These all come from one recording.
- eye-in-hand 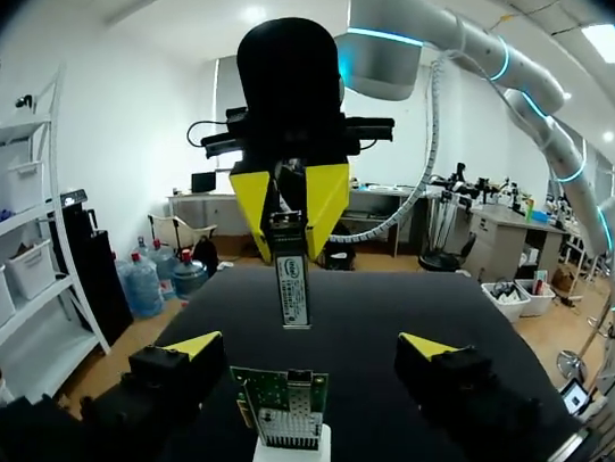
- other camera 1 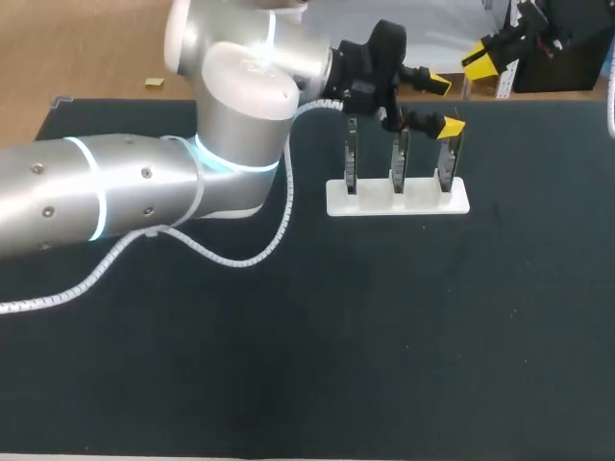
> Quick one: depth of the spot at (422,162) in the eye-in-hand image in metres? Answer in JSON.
{"value_m": 2.7}
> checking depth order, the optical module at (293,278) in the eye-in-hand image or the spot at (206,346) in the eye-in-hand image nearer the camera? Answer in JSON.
{"value": "spot at (206,346) in the eye-in-hand image"}
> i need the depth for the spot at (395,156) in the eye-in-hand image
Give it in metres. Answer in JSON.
{"value_m": 2.7}
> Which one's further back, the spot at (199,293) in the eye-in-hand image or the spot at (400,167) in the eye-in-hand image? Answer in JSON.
{"value": "spot at (400,167) in the eye-in-hand image"}
